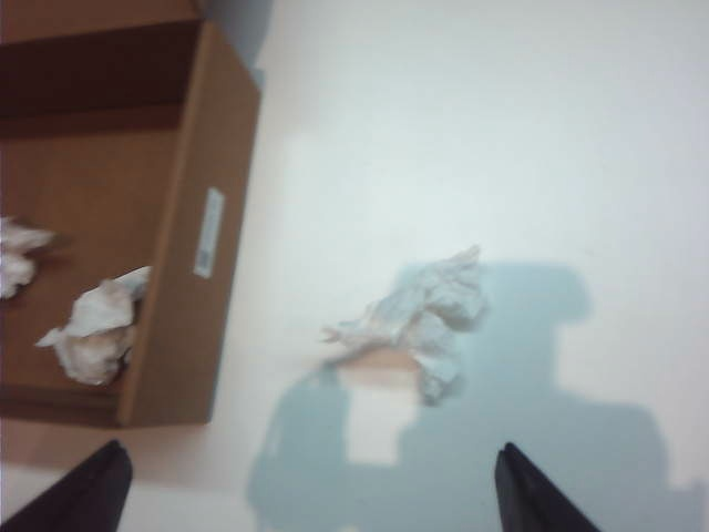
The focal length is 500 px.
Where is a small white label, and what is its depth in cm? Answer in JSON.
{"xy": [215, 198], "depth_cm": 24.3}
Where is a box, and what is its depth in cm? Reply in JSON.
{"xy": [129, 100], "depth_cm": 30.5}
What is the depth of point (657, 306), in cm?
20.9
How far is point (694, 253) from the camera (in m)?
0.211
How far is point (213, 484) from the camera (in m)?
0.240
